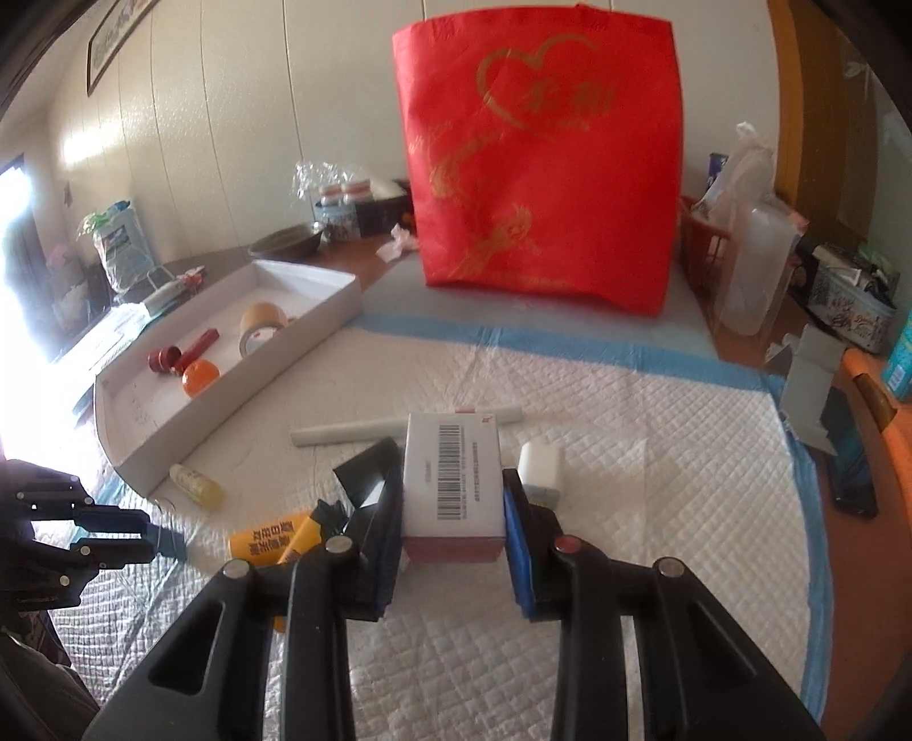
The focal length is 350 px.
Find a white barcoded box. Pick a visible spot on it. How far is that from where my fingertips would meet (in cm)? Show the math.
Where the fingertips would meet: at (456, 482), depth ≈ 12.9 cm
White barcoded box: at (454, 477), depth ≈ 11.0 cm
Forward = object depth − fingertip depth = 11.0 − 12.9 = -1.9 cm
Right of the fingertips ≈ -0.1 cm
Down from the fingertips ≈ -0.7 cm
Straight-line distance = √(forward² + right² + down²) = √((-1.9)² + (-0.1)² + (-0.7)²) = 2.0 cm
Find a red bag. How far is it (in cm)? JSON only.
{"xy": [542, 119], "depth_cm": 22.2}
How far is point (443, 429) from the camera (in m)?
0.123
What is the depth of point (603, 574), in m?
0.064
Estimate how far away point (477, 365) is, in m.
0.285
